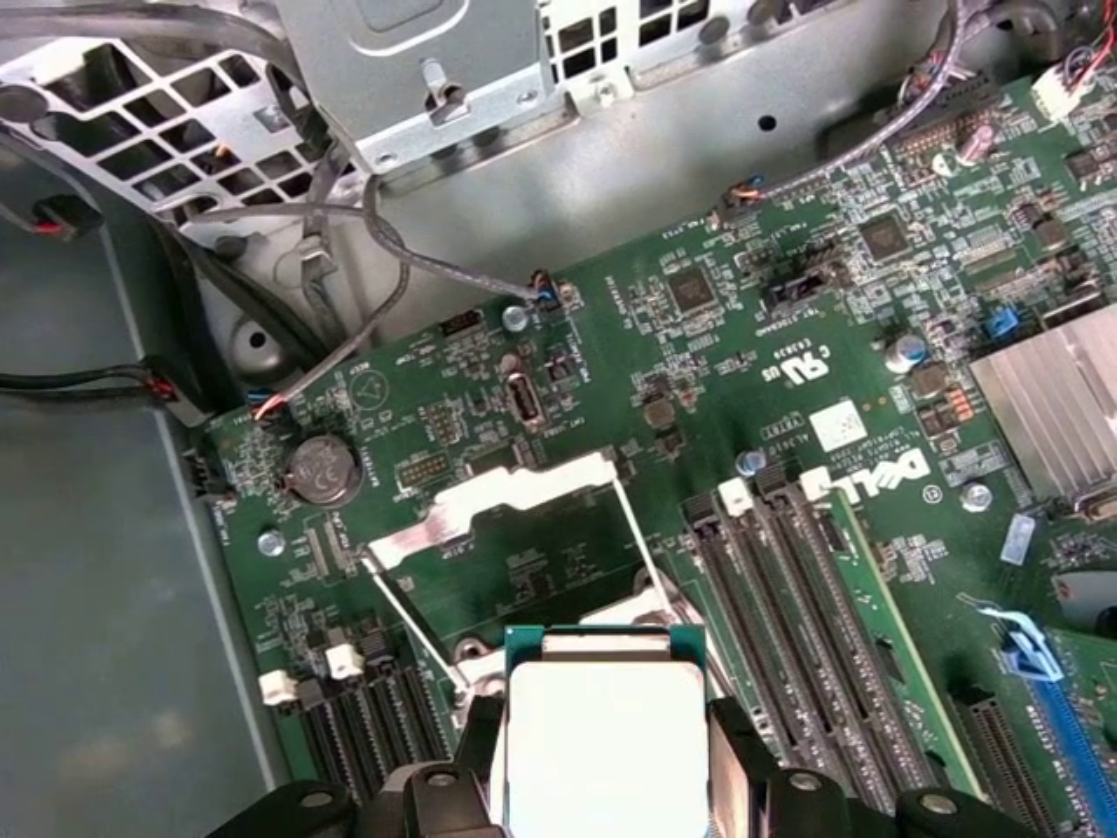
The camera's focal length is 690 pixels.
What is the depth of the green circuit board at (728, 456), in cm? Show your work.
Actual size ≈ 23.5 cm
Endpoints: (219, 456), (1013, 456)
Size in pixels = 1013 - 219 = 794 px
Distance from the camera = focal length * actual size / size in pixels = 690 * 23.5 / 794 = 20.4 cm
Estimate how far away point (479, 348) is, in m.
0.211
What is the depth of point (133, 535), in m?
0.182
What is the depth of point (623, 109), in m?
0.231
